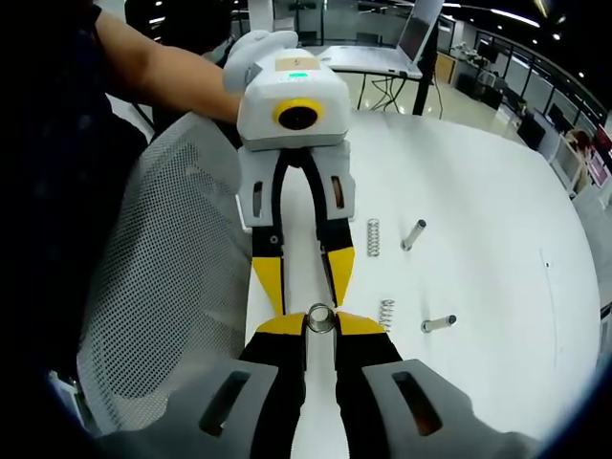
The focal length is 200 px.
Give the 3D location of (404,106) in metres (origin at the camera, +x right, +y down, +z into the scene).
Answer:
(1.091, -1.440, 1.940)

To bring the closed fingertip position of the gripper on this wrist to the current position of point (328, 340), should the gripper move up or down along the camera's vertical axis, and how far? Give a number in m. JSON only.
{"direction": "down", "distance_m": 0.064}

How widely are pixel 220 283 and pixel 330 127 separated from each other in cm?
23.2

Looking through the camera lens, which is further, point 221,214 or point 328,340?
point 221,214

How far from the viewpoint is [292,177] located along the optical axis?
0.338m

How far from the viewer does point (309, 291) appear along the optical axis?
0.762 feet

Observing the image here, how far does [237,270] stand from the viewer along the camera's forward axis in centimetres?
27.7

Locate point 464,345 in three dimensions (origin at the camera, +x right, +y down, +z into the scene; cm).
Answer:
(19.2, 15.2, 17.1)

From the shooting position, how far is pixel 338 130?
0.117 metres

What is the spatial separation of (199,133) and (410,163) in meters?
0.363

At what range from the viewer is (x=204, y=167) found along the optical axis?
231mm

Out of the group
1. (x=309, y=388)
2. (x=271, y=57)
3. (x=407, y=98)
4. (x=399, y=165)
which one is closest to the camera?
(x=271, y=57)

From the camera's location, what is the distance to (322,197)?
149 millimetres

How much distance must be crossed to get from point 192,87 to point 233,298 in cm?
29.3

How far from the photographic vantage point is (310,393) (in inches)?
6.48

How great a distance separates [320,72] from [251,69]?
4.2 centimetres

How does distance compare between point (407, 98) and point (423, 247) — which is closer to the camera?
point (423, 247)

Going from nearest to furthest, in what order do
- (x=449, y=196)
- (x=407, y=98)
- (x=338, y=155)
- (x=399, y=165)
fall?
1. (x=338, y=155)
2. (x=449, y=196)
3. (x=399, y=165)
4. (x=407, y=98)

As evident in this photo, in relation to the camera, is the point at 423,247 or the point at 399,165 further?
the point at 399,165

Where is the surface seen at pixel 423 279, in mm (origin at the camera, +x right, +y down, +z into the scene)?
(141, 68, 229)

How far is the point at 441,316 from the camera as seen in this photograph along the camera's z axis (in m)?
0.199

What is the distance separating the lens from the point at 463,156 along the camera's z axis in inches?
14.52

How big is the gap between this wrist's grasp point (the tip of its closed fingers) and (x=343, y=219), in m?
0.073

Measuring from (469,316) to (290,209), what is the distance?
0.991 ft

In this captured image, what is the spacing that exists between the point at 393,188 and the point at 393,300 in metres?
0.183

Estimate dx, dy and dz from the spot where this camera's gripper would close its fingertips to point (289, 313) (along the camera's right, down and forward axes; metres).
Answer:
(-0.032, 0.037, 0.093)

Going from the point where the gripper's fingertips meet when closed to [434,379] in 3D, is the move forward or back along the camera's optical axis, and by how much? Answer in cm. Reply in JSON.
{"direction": "back", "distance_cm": 8.3}
